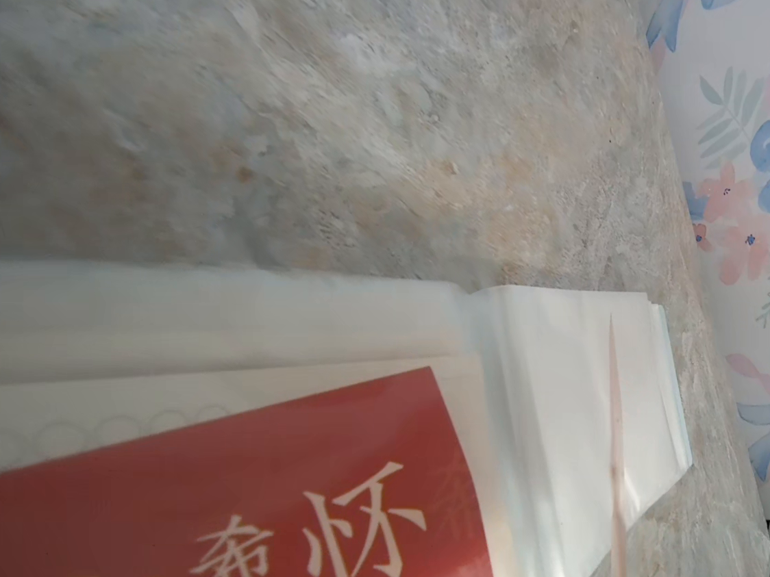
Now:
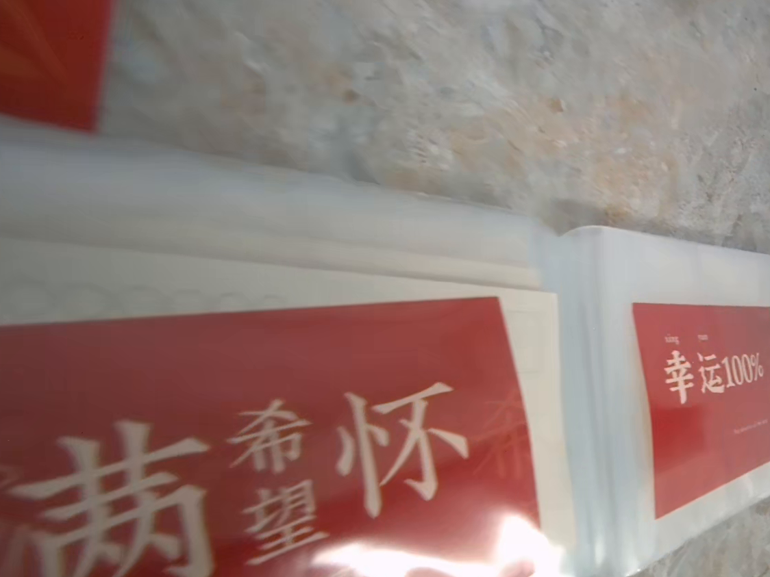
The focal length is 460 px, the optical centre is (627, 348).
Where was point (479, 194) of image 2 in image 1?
[386, 263]
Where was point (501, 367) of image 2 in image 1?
[442, 437]
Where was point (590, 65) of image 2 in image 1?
[473, 126]
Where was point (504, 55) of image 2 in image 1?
[395, 120]
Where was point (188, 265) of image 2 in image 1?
[117, 391]
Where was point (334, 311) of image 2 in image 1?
[281, 412]
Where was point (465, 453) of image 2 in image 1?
[423, 525]
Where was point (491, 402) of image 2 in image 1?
[439, 471]
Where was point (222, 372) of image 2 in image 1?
[175, 501]
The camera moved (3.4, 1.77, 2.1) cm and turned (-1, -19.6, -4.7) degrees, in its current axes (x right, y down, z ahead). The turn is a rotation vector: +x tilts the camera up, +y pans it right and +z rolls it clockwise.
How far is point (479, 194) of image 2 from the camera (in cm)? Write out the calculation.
Same point in image 1: (386, 263)
Lens distortion: small, but non-square pixels can throw off triangulation
Depth by eye ≈ 19.1 cm
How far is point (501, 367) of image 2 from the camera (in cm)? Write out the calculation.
Same point in image 1: (442, 437)
Lens distortion: small
With the camera's turn undone = (442, 437) rotated by (1, 19.6, 4.7) degrees = (603, 414)
Shift in x = 603 - 501 = 102 px
Pixels from centre = 603 - 627 = -24 px
Depth = (focal length · move right - pixels from centre · move ahead) / shift = (460 · 3.4 - (-24) · 2.1) / 102 = (1564 - (-50.4)) / 102 = 1614.4 / 102 = 15.8 cm
